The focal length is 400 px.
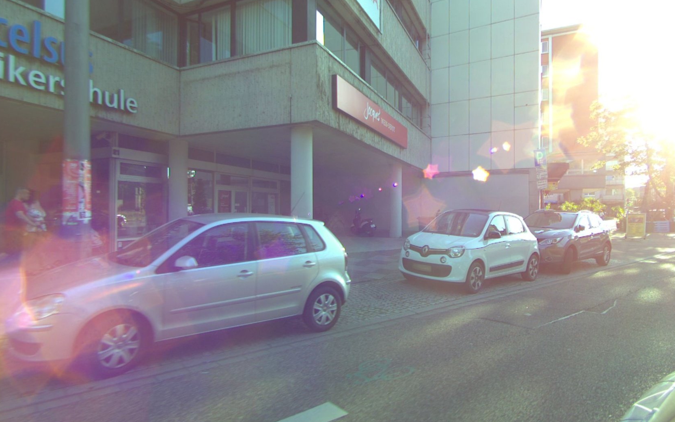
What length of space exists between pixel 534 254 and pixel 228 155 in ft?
38.6

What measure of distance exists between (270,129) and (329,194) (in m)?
15.7

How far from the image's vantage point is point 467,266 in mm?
7540

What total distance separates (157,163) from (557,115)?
161ft

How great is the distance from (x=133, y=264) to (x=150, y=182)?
1028 cm

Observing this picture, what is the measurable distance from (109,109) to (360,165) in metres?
13.0

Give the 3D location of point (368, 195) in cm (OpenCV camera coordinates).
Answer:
(199, -92, 2581)

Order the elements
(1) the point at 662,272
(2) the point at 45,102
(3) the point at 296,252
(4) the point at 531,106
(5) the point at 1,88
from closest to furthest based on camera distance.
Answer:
(3) the point at 296,252
(5) the point at 1,88
(2) the point at 45,102
(1) the point at 662,272
(4) the point at 531,106

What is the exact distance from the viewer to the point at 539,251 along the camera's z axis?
9.67 m

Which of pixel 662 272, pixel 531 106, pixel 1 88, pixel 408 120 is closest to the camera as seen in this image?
pixel 1 88

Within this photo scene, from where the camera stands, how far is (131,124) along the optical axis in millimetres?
11069

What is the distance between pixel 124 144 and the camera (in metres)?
11.9

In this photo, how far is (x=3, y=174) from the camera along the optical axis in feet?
42.5

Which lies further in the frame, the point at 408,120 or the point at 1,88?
the point at 408,120

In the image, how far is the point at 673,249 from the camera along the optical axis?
1631 cm

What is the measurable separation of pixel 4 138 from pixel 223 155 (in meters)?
7.11

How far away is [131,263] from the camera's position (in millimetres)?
4084

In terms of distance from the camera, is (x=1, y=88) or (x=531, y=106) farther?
(x=531, y=106)

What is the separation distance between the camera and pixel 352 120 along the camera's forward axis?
12.5 meters

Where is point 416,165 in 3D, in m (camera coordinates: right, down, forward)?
(4.08, -2.30, 21.07)

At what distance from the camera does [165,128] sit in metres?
11.6

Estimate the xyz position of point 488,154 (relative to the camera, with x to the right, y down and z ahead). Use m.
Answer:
(8.29, -2.96, 22.42)

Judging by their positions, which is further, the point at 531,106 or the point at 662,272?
the point at 531,106
